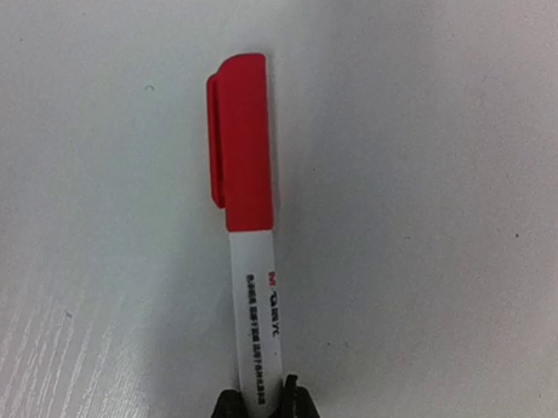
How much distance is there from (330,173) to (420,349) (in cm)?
5.4

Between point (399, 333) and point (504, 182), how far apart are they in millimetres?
52

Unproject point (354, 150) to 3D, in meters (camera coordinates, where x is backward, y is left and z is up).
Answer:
(-0.108, -0.020, 0.015)

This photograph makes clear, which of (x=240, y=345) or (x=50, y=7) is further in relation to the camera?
(x=50, y=7)

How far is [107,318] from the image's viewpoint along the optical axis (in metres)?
0.10

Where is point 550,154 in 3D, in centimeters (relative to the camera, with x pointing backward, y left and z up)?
(-11.0, -8.4, 1.6)

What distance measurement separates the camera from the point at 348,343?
10.5 centimetres

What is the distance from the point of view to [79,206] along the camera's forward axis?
0.343 ft

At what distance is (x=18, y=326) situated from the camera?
10.1cm

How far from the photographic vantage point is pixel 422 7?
0.11m

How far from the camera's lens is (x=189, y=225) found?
10.5 centimetres

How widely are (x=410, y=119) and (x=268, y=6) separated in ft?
0.17

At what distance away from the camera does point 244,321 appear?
85 mm

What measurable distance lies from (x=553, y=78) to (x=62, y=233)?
0.16 m

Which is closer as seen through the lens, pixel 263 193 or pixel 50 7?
pixel 263 193

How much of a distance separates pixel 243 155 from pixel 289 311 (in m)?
0.04

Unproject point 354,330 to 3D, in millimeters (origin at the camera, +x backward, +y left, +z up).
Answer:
(-105, -20, -32)

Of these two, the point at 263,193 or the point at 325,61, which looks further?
the point at 325,61

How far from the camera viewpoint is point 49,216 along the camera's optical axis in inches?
4.10

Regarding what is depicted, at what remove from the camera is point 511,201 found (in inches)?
4.28

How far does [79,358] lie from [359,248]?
0.269ft
